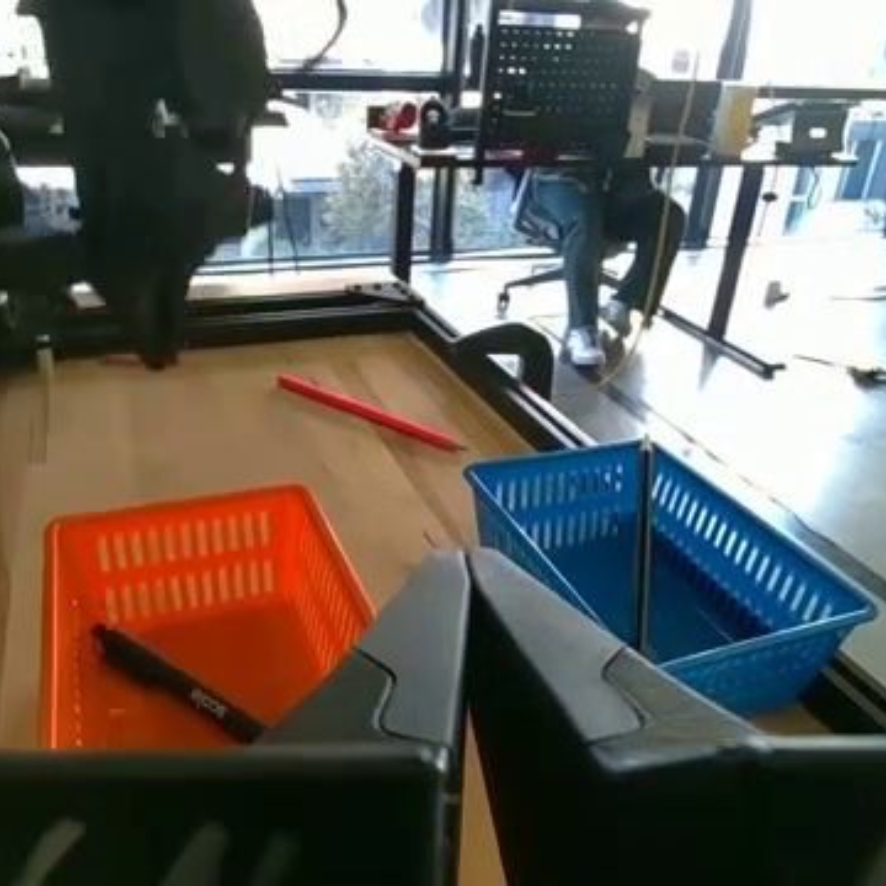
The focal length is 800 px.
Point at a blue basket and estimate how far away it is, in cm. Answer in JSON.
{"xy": [756, 614], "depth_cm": 36.2}
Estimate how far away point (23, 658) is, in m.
0.344
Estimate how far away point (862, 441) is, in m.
2.478
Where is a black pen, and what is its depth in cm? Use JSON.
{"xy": [126, 655], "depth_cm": 33.2}
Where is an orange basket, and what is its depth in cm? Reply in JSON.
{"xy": [215, 574], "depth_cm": 36.7}
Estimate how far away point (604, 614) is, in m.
0.384
